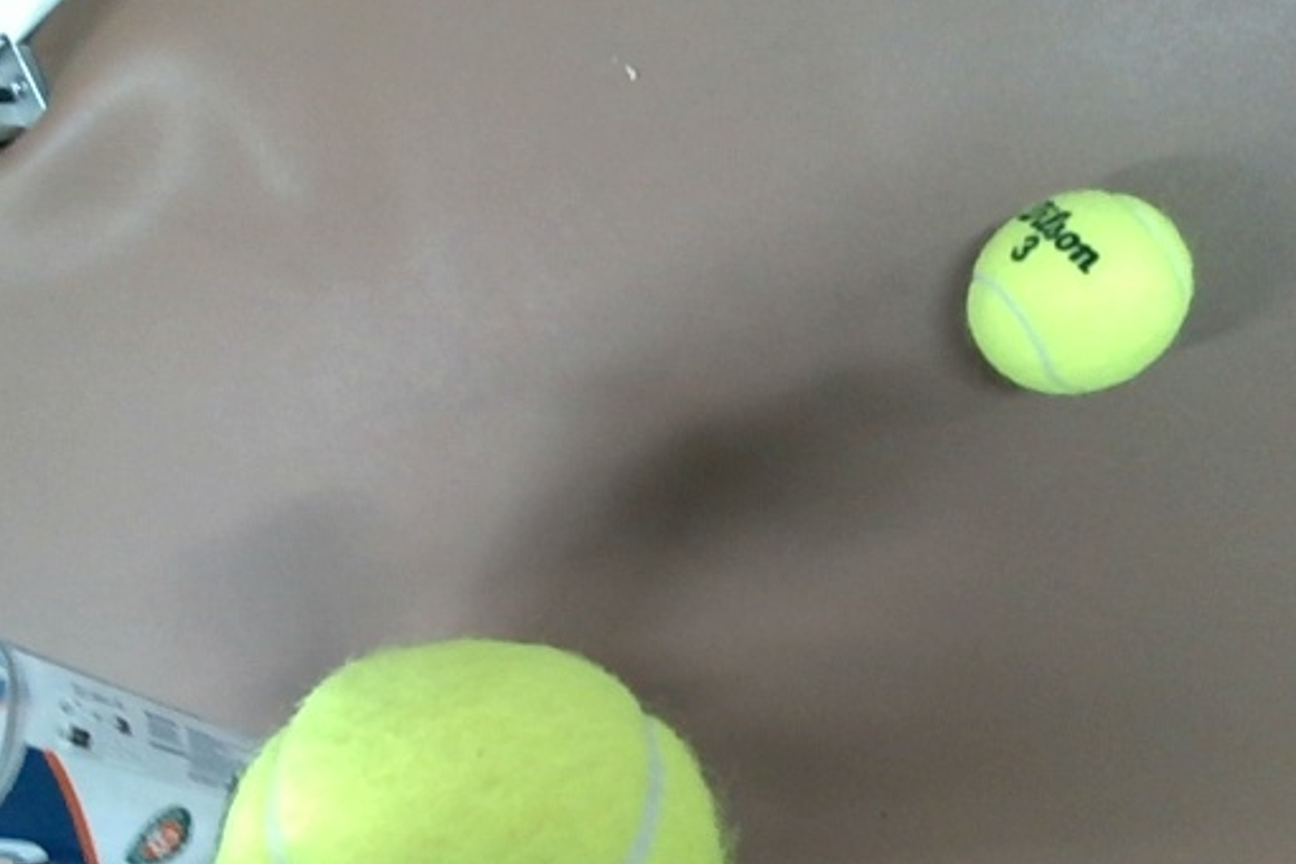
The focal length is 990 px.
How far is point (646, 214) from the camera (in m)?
0.431
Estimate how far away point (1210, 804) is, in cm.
41.1
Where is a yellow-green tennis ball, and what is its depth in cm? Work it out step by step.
Position in the image: (1083, 280)
Edges: (1037, 207), (1124, 380)
Size in the image = sqrt((1124 - 1037)^2 + (380 - 207)^2) = 194 px
Real size: about 6.4 cm
Depth = focal length * real size / size in the image = 990 * 6.4 / 194 = 32.7 cm
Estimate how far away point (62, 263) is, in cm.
60.9
